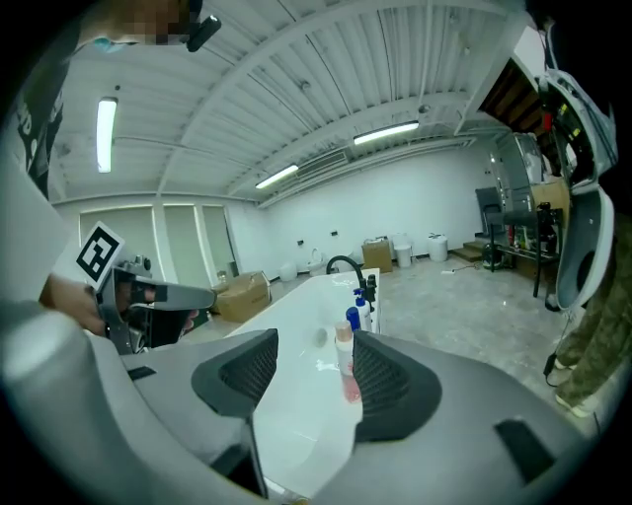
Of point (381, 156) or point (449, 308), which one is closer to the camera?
point (449, 308)

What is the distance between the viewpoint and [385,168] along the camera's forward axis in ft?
10.357

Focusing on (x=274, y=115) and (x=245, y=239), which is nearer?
(x=274, y=115)

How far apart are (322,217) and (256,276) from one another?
239.0 cm

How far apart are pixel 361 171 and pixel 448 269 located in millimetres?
2908

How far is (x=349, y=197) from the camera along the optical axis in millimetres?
3654

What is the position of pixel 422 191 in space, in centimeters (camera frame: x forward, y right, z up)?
(290.5, 244.1, 137.9)

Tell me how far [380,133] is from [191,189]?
151.53 inches

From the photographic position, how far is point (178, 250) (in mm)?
2457

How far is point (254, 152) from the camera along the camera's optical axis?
92.16 inches

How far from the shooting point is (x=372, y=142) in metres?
2.788

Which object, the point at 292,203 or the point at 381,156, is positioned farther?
the point at 292,203

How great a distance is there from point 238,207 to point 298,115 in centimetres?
294.0

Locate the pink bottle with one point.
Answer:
(344, 360)

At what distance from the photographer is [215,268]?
312.0 centimetres

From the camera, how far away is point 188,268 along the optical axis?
2592 mm

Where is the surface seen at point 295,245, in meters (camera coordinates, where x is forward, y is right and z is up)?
(4.516, -0.642, 0.186)

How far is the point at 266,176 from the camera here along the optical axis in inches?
122.92
